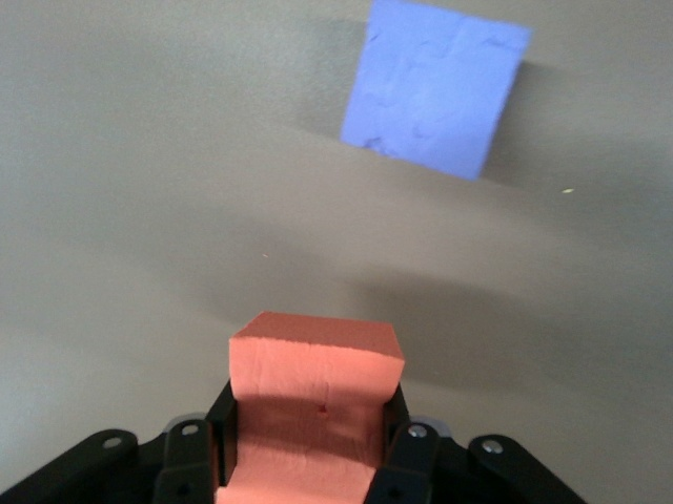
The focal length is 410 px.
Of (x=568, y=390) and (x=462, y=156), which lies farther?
(x=568, y=390)

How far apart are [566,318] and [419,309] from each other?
85 mm

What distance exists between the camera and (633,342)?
23.1 cm

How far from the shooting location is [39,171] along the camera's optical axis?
11.51 inches

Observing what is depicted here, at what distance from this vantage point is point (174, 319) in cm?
30.5

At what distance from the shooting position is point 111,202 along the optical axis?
286 mm

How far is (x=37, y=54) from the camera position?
0.863ft

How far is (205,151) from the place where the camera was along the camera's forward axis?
0.26 metres

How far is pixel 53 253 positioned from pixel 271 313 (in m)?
0.24

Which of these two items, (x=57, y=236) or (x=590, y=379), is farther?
(x=57, y=236)

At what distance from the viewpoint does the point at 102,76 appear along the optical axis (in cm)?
25.7

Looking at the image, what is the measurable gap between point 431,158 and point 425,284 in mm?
99

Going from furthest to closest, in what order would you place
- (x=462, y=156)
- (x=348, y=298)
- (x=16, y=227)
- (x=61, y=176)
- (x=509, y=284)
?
(x=16, y=227)
(x=61, y=176)
(x=348, y=298)
(x=509, y=284)
(x=462, y=156)

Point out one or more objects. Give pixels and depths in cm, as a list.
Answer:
- orange block [315,394]: 13.1 cm

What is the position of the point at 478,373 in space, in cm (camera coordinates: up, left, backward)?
(-7.5, -8.9, -25.9)

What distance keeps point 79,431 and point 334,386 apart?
0.36 metres

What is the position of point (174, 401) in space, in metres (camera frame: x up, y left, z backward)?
(-0.119, 0.136, -0.333)

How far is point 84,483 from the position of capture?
9.3cm
